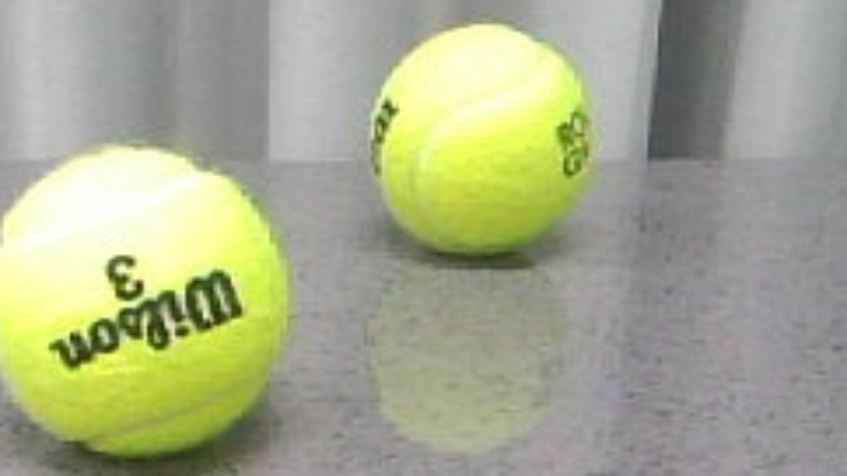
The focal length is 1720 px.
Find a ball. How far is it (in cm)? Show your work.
Location: (138, 281)
Edge pixels: (84, 442), (187, 160)
Apparent span = sqrt((187 - 84)^2 + (442 - 160)^2) = 300 px
Actual span ≈ 6.3 cm
Distance from the camera = focal length * actual span / apparent span = 1720 * 6.3 / 300 = 36.1 cm
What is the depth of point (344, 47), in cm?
62.0
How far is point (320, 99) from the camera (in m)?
0.628
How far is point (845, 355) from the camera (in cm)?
44.6
